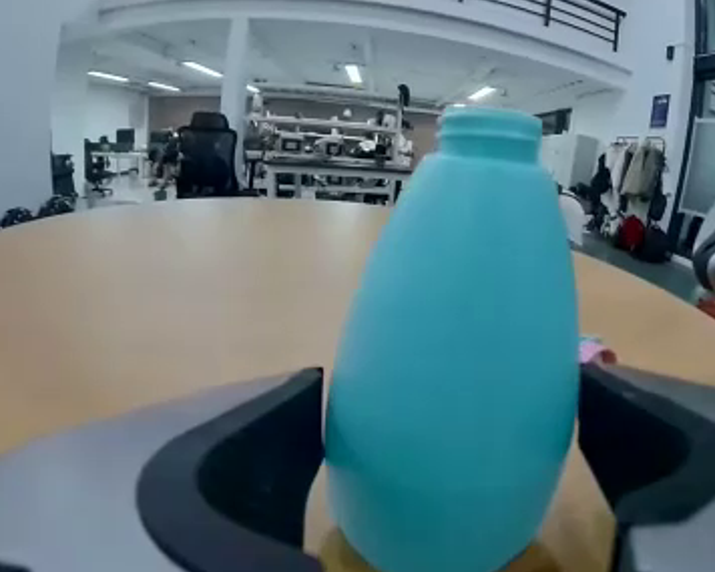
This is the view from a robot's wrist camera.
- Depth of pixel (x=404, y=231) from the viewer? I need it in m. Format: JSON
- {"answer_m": 0.066}
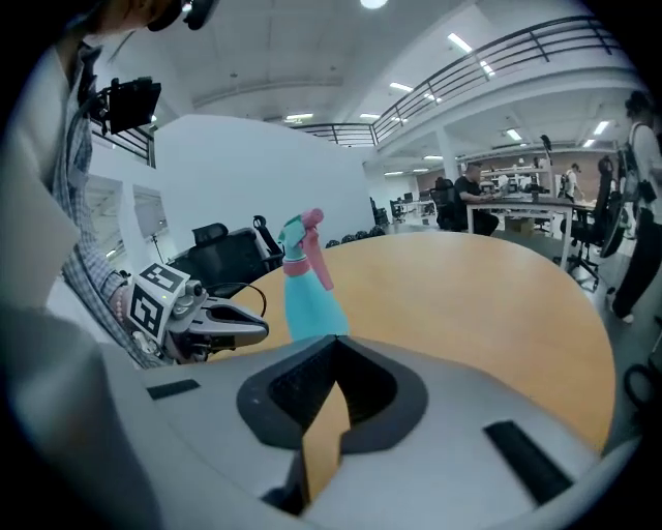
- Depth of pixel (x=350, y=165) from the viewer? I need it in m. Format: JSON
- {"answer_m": 2.958}
